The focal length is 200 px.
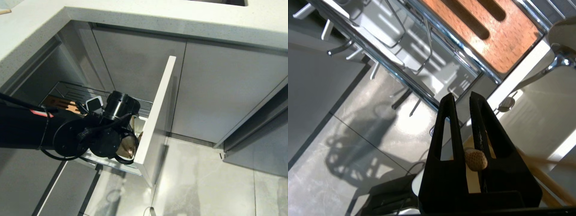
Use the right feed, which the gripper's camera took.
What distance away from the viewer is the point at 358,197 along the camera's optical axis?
2.707 ft

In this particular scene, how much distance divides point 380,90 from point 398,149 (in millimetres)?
236

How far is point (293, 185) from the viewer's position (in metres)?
0.835

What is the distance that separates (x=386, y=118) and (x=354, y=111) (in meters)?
0.120

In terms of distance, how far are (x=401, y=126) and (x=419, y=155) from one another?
13.6 cm

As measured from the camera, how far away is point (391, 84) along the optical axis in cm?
73.2

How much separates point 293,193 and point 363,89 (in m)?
0.539

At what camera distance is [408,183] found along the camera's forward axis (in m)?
0.773

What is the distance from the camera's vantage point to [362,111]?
0.755m

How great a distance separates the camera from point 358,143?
2.600 ft

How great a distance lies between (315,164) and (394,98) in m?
0.424

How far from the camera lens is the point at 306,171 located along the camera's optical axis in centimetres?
82.3

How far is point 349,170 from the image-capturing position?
809mm

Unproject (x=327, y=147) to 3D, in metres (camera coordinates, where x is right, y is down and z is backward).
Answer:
(-0.413, 0.157, -0.803)

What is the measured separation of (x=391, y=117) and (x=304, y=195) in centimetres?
50.1

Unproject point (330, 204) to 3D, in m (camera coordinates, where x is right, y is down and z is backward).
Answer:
(-0.425, 0.404, -0.842)

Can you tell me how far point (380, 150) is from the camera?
2.586 feet

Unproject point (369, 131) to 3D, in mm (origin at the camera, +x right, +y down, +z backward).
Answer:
(-243, 91, -773)
